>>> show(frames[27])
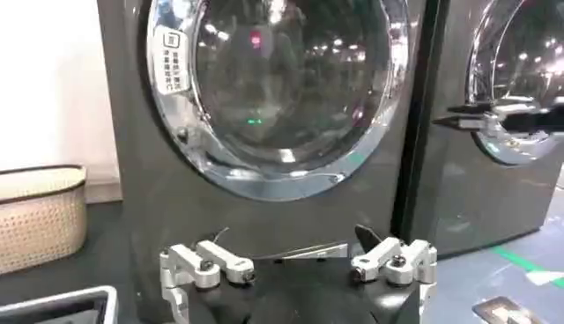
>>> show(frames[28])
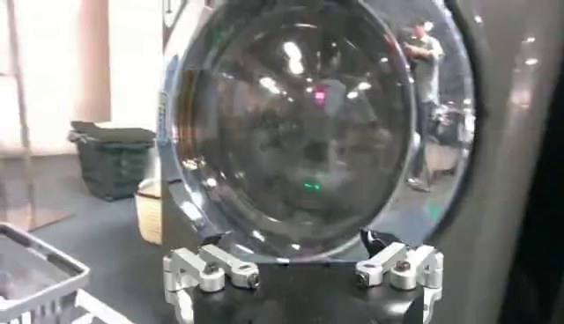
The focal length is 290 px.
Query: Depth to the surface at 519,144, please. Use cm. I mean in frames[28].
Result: Approx. 35 cm.
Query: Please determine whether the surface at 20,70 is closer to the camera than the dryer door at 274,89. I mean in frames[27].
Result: No.
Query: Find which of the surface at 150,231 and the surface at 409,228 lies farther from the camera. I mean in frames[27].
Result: The surface at 409,228.
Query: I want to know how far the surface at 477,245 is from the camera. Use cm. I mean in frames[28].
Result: Approx. 38 cm.
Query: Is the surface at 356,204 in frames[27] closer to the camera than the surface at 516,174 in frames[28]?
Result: No.
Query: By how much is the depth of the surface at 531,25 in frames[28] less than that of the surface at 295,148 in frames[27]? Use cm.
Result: 33 cm.
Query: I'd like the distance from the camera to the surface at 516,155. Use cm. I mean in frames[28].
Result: Approx. 36 cm.
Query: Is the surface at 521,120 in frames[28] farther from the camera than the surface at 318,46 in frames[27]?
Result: No.
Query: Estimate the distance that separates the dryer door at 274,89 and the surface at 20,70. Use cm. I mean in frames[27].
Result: Approx. 94 cm.
